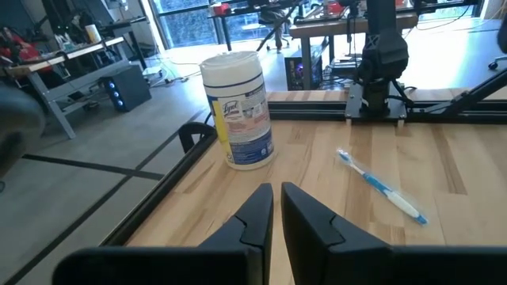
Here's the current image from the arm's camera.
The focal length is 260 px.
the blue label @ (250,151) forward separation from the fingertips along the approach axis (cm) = 35.6
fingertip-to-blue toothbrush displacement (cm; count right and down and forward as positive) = (+19.7, +14.8, +24.4)
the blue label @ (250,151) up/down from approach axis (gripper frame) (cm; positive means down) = +12.2
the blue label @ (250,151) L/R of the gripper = left
